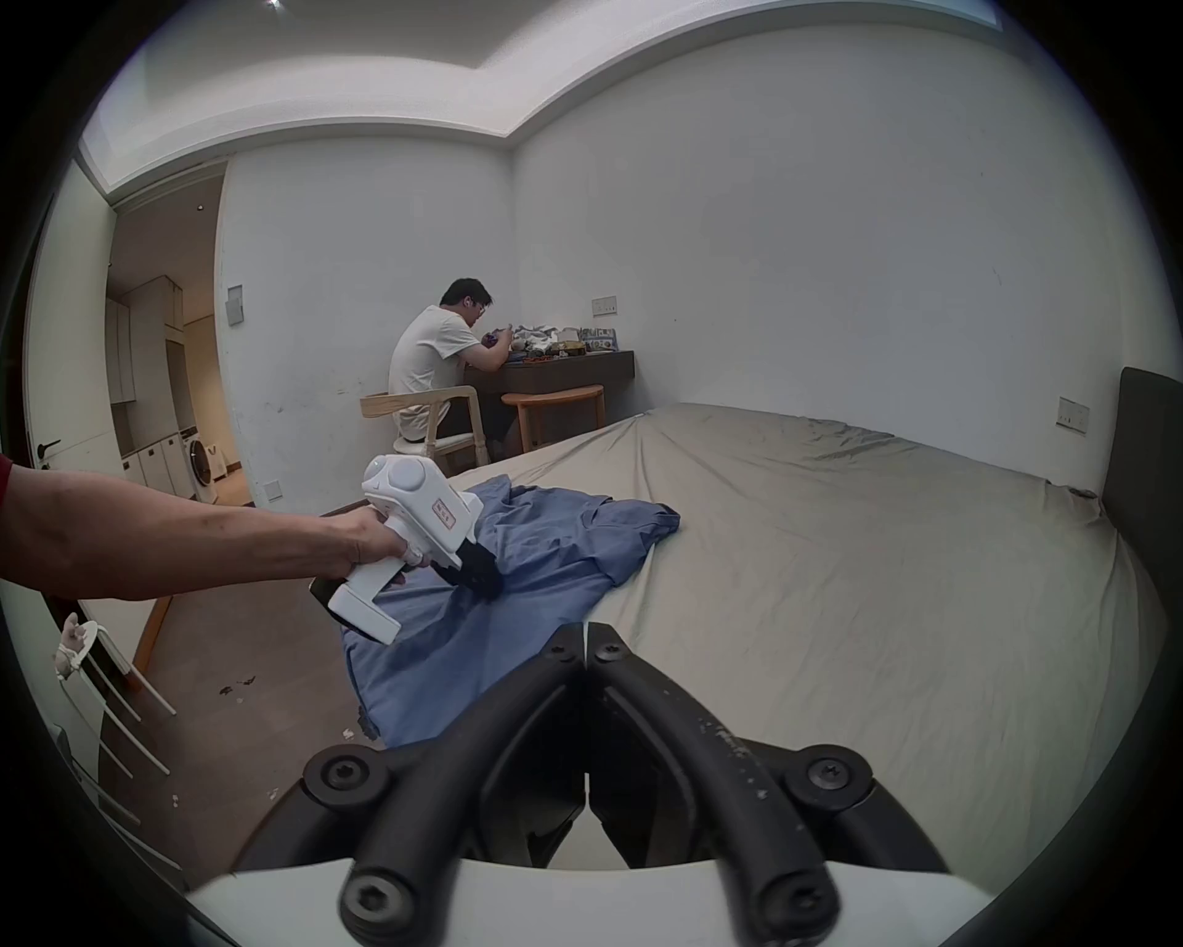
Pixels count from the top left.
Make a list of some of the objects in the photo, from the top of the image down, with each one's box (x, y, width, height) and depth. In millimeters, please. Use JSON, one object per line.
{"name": "dark wooden desk", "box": [462, 351, 173, 45], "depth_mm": 1623}
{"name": "brown wooden stool", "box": [502, 384, 103, 68], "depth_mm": 1323}
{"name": "wooden chair", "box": [360, 385, 130, 80], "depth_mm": 1272}
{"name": "blue garment", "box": [343, 475, 337, 272], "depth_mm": 502}

